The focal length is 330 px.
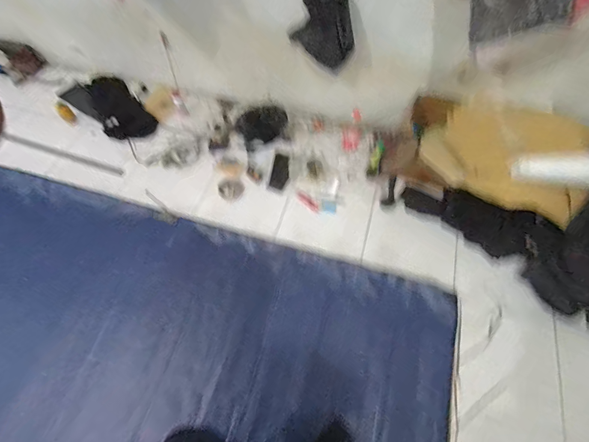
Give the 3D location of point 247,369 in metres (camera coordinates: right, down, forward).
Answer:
(-0.175, 0.555, 1.239)

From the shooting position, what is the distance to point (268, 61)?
163.7cm

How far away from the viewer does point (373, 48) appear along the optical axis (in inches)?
57.86

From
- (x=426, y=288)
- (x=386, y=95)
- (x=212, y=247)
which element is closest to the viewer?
(x=426, y=288)

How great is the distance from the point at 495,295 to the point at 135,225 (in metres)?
1.541

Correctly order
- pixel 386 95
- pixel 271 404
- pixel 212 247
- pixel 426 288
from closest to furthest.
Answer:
pixel 271 404
pixel 426 288
pixel 212 247
pixel 386 95

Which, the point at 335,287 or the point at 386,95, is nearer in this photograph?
the point at 335,287

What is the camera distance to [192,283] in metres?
1.395

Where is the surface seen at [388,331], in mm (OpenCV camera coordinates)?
(349, 411, 1234)

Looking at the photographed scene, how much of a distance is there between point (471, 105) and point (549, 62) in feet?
1.016

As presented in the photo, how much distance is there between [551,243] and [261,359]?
1.259m

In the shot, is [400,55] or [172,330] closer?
[172,330]

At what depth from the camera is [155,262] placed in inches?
54.75

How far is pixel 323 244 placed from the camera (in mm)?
1651

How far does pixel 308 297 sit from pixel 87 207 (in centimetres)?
96.7

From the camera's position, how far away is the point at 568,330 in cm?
135.1

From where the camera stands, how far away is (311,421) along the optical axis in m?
1.144

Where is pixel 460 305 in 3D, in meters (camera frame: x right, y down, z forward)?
(0.694, 0.351, 1.383)

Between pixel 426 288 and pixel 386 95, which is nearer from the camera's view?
pixel 426 288

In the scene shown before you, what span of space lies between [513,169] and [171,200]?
61.63 inches

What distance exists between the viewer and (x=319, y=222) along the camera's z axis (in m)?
1.648

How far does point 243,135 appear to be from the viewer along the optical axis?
180.6 cm

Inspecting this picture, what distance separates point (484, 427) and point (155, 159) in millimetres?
1879
